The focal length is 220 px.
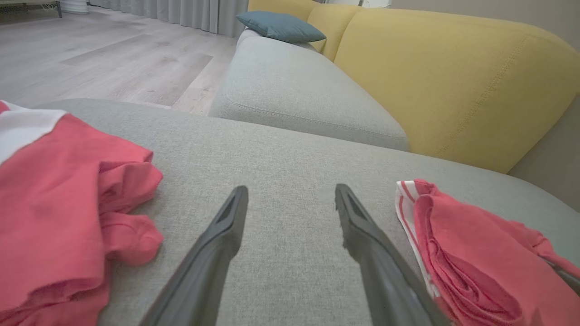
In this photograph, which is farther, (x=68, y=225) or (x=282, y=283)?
(x=282, y=283)

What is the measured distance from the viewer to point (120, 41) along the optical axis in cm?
173.0

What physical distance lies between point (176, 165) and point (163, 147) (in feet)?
0.133

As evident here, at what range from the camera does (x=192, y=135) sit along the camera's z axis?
28.4cm

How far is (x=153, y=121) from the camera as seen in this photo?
0.974 feet

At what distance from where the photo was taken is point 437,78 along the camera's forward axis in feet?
2.035

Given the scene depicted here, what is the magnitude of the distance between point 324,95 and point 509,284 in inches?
22.01

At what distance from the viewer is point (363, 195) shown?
257 mm

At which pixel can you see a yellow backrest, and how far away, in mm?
[453, 82], 570 mm

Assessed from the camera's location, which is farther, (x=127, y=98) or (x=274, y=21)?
(x=274, y=21)

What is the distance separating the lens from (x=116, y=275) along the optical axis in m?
0.134

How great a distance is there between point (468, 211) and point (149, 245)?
242 mm

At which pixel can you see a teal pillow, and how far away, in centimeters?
(280, 26), 140.0 centimeters

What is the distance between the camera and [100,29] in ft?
6.220

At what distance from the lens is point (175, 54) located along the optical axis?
1828 mm

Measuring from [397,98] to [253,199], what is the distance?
2.470 ft

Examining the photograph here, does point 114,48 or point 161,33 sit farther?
point 161,33

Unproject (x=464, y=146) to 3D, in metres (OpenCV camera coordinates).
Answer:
(0.463, -0.070, 0.576)

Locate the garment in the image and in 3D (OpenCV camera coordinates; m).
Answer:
(475, 253), at (0.144, 0.063, 0.167)

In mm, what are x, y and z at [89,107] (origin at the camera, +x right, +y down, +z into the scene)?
(-284, -94, 301)
